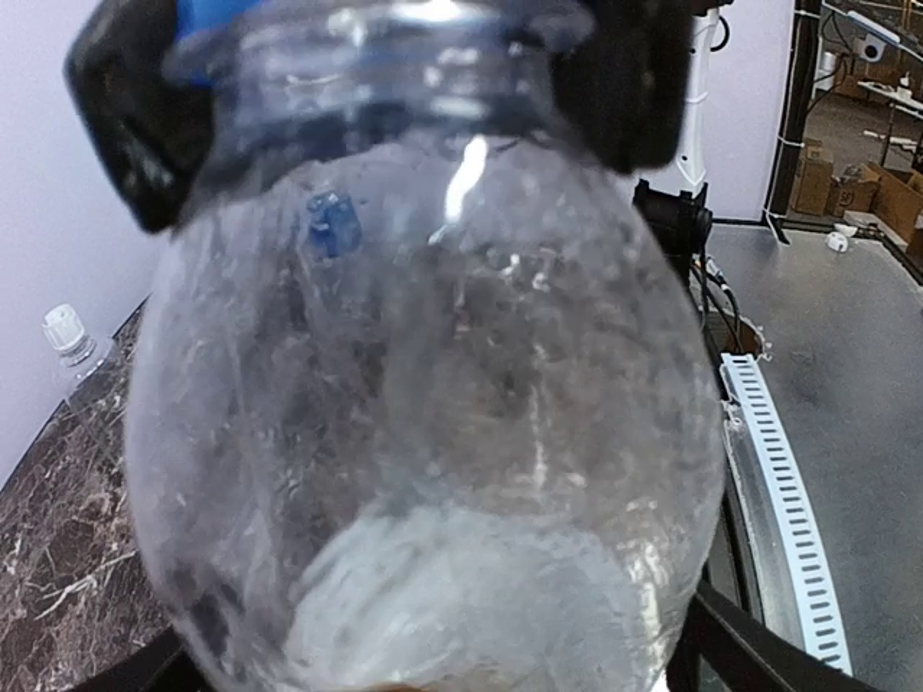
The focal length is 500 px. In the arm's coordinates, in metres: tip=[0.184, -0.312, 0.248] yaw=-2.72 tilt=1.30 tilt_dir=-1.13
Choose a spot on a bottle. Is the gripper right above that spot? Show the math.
Bottle: at (91, 364)
Spot straight below the gripper: below the image
Offset right in the image ≈ -0.307 m
Offset up in the image ≈ 0.213 m
Image right, in the arm's axes = (cos(yaw), sin(yaw)) = (cos(-2.72), sin(-2.72)) = (-0.912, -0.409)
Image up, in the arm's axes = (-sin(yaw), cos(yaw)) = (0.409, -0.912)
Move = offset right * image right + offset up * image up = -0.307 * (-0.912, -0.409) + 0.213 * (0.409, -0.912) = (0.367, -0.069) m
Target = tip + move = (0.184, -0.312) + (0.367, -0.069) = (0.551, -0.381) m
Distance to move = sqrt(0.367^2 + (-0.069)^2) = 0.373 m
Lined up (within 0.02 m)? 0.373 >= 0.02, so no
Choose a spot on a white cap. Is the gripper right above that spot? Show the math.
White cap: at (62, 325)
Spot straight below the gripper: below the image
Offset right in the image ≈ -0.317 m
Offset up in the image ≈ 0.216 m
Image right, in the arm's axes = (cos(yaw), sin(yaw)) = (cos(-2.72), sin(-2.72)) = (-0.912, -0.409)
Image up, in the arm's axes = (-sin(yaw), cos(yaw)) = (0.409, -0.912)
Move = offset right * image right + offset up * image up = -0.317 * (-0.912, -0.409) + 0.216 * (0.409, -0.912) = (0.377, -0.067) m
Target = tip + move = (0.184, -0.312) + (0.377, -0.067) = (0.561, -0.379) m
Distance to move = sqrt(0.377^2 + (-0.067)^2) = 0.383 m
Lined up (within 0.02 m)? 0.383 >= 0.02, so no
